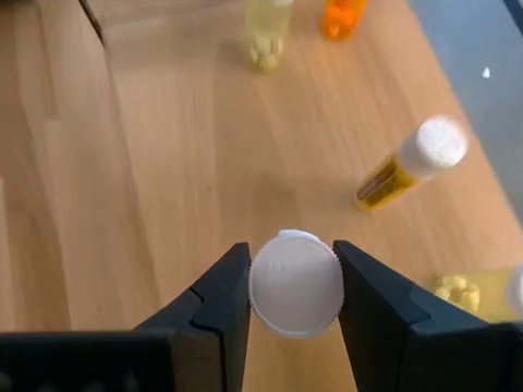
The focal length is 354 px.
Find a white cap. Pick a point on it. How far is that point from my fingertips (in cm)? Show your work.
Where the fingertips would meet: at (292, 257), depth ≈ 10.9 cm
White cap: at (296, 282), depth ≈ 9.2 cm
Forward = object depth − fingertip depth = 9.2 − 10.9 = -1.7 cm
Right of the fingertips ≈ -0.1 cm
Down from the fingertips ≈ 0.4 cm
Straight-line distance = √(forward² + right² + down²) = √((-1.7)² + (-0.1)² + 0.4²) = 1.7 cm
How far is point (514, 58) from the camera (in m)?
1.50
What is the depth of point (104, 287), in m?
0.31
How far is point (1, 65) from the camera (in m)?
0.36
